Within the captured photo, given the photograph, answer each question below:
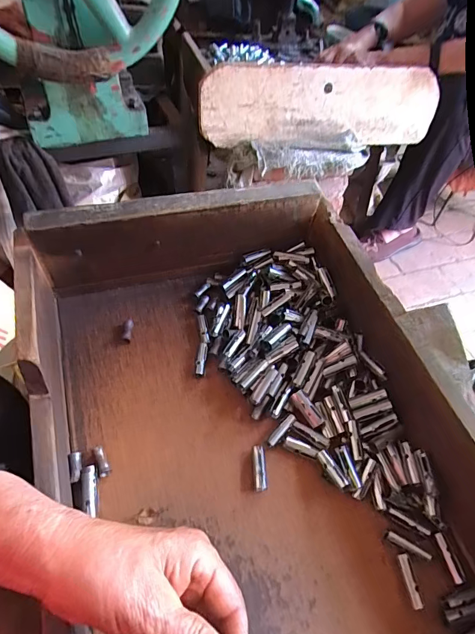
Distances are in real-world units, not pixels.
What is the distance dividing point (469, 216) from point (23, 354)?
150.3cm

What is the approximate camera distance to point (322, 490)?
35.8 cm

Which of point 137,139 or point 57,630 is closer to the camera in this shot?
point 57,630

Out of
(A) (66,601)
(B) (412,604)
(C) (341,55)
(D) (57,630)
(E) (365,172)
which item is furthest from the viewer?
(E) (365,172)

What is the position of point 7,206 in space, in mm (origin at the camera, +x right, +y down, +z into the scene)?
(-437, -211, 755)

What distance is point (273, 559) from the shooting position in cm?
32.3

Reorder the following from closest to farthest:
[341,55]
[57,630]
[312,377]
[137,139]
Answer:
[57,630], [312,377], [137,139], [341,55]

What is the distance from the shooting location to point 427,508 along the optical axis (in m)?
0.345

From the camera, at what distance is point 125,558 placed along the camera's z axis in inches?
8.53

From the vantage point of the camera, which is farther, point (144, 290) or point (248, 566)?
point (144, 290)

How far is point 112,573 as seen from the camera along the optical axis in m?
0.210

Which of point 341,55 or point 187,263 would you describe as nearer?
point 187,263

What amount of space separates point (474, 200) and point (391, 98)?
767mm

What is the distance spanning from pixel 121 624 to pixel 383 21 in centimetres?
136.2

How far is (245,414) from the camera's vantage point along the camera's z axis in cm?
38.7

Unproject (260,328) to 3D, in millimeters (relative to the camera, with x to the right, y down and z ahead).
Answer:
(24, 12, 419)

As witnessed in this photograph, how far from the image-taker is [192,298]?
0.462 metres

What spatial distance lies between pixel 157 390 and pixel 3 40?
548 mm

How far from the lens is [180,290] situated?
469mm

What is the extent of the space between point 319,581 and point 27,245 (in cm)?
38.7

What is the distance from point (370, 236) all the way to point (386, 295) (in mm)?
875

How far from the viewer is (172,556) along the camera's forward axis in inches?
8.96

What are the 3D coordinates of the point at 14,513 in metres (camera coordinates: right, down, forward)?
(-0.126, 0.111, 0.226)
